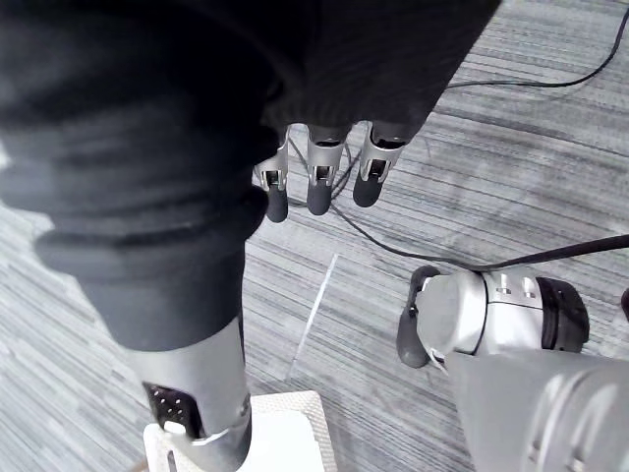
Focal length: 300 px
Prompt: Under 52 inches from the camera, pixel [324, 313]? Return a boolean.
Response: True

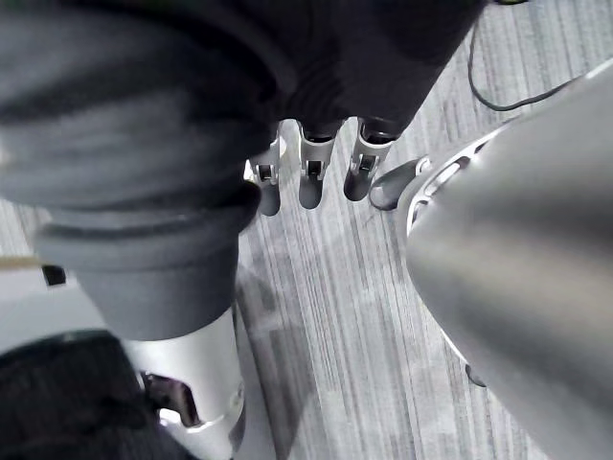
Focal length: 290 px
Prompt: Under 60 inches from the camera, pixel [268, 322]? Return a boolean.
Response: True

